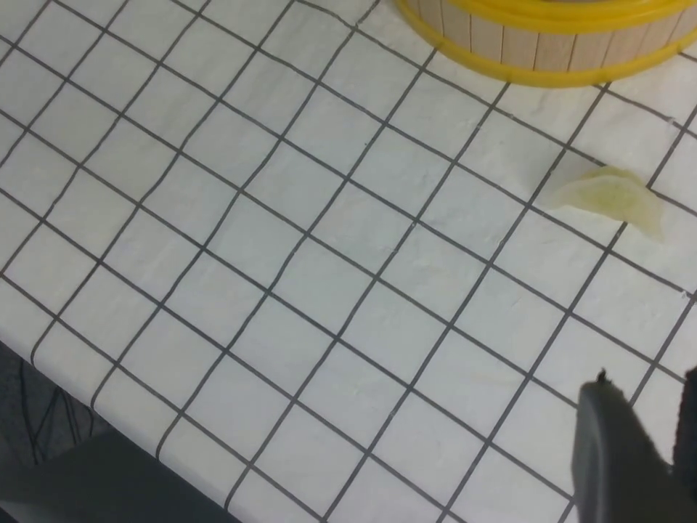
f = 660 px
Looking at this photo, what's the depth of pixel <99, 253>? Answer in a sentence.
From where the picture was taken, pixel <99, 253> is about 405 mm away.
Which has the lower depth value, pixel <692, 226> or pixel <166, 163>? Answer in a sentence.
Between pixel <692, 226> and pixel <166, 163>, the one more in the foreground is pixel <692, 226>.
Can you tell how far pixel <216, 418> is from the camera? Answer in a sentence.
In camera coordinates, pixel <216, 418> has a depth of 365 mm.
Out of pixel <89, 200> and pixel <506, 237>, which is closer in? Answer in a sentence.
Of pixel <506, 237> and pixel <89, 200>, the one nearer the lens is pixel <506, 237>.
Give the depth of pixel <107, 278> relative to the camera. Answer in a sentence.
Seen from the camera, pixel <107, 278> lies at a depth of 399 mm.
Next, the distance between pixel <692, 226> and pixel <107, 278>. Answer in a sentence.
Between pixel <692, 226> and pixel <107, 278>, the distance is 330 mm.
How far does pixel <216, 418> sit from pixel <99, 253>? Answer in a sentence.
Pixel <99, 253> and pixel <216, 418> sit about 125 mm from each other.
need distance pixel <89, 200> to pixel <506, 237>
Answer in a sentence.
The distance from pixel <89, 200> to pixel <506, 237> is 252 mm.
